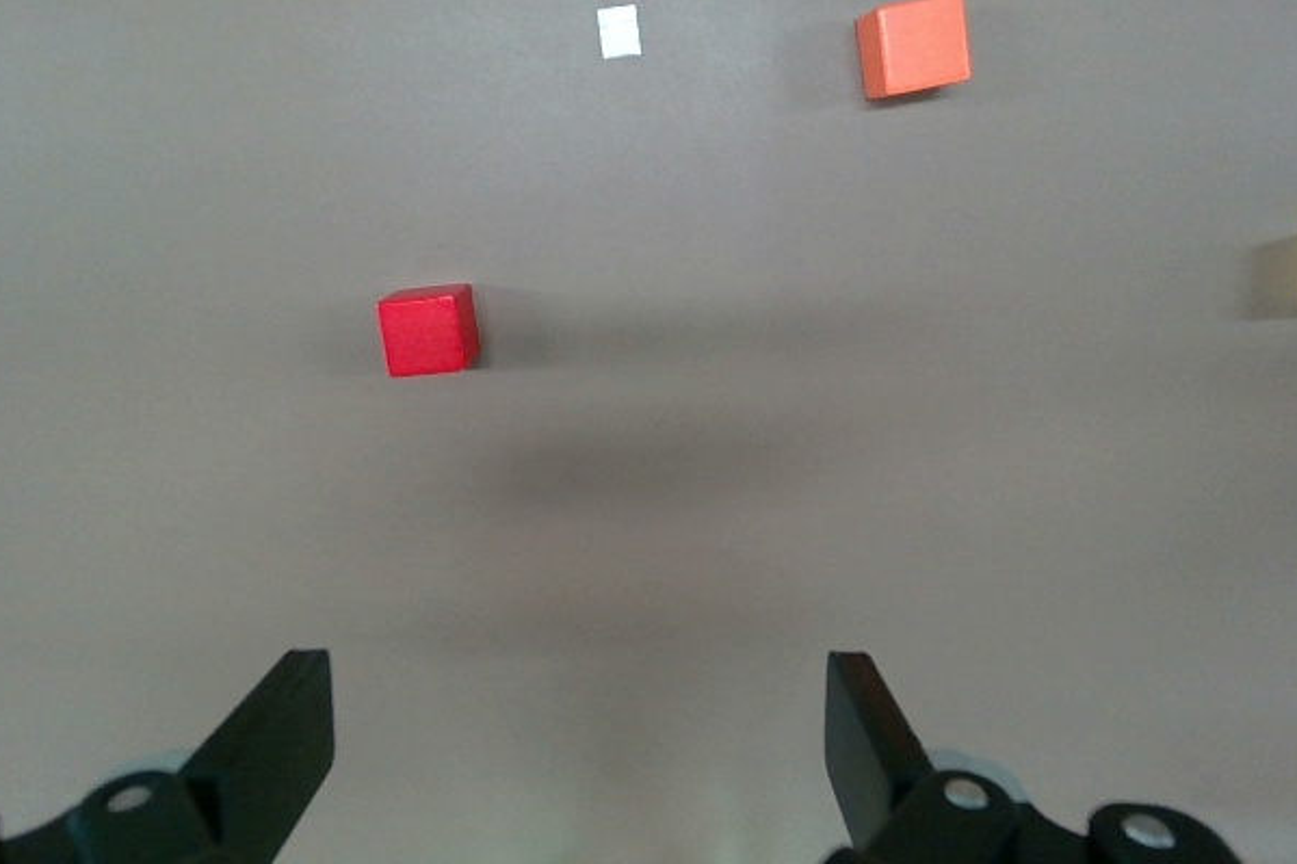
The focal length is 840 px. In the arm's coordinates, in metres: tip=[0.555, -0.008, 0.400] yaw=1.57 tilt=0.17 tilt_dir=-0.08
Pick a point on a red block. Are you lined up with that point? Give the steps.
Red block: at (427, 323)
Going straight down, the gripper lands at: (626, 291)
Gap right in the image ≈ -0.121 m
Gap up in the image ≈ -0.009 m
Image right, in the arm's axes = (cos(yaw), sin(yaw)) = (cos(1.57), sin(1.57)) = (0.001, 1.000)
Image up, in the arm's axes = (-sin(yaw), cos(yaw)) = (-1.000, 0.001)
Move = gap right * image right + gap up * image up = -0.121 * (0.001, 1.000) + (-0.009) * (-1.000, 0.001) = (0.009, -0.121) m
Goal = tip + move = (0.555, -0.008) + (0.009, -0.121) = (0.564, -0.129) m
Distance to move = sqrt(0.009^2 + (-0.121)^2) = 0.121 m
Lined up (within 0.02 m)? 0.121 >= 0.02, so no
